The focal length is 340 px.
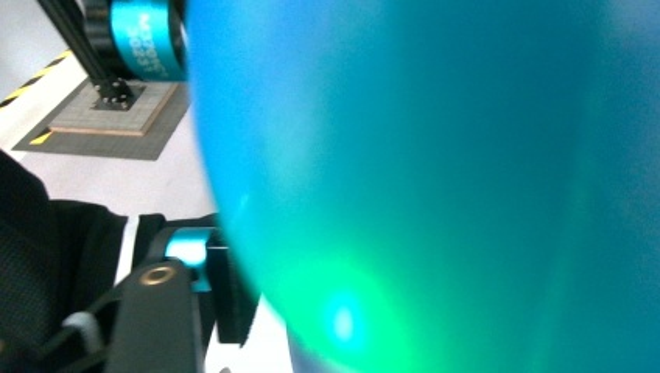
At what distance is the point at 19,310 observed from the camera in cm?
24.6

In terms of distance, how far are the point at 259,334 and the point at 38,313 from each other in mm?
187

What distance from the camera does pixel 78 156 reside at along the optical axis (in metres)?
1.306

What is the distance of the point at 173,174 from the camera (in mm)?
1209

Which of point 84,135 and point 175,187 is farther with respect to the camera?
point 84,135

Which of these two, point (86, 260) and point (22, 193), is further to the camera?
point (86, 260)

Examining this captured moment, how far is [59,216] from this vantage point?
35.3 cm

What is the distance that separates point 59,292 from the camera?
11.63 inches

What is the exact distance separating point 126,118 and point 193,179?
643 millimetres

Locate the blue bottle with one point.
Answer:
[435, 179]

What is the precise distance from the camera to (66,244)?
1.079 ft

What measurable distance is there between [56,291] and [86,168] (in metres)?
1.182

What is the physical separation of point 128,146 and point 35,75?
1.010 metres

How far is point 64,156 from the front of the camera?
1.312 metres

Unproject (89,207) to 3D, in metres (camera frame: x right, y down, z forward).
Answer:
(-0.274, 0.025, 0.383)

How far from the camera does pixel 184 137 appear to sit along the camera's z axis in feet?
4.450

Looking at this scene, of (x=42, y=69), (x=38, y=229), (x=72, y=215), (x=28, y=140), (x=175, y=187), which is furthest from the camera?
(x=42, y=69)

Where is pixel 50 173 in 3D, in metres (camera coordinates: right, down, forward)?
(-1.030, -0.047, 1.240)
